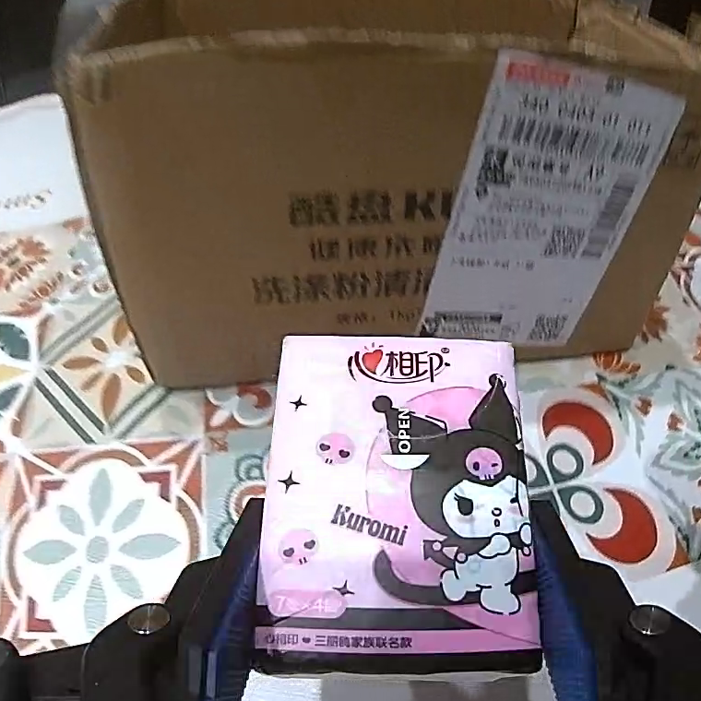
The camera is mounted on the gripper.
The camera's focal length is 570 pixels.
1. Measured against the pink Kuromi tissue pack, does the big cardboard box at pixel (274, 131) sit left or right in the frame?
left
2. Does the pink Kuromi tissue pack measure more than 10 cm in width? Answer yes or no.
no
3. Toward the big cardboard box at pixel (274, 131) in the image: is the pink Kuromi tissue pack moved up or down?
up
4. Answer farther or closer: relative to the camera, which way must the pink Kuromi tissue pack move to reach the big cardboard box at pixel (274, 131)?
farther
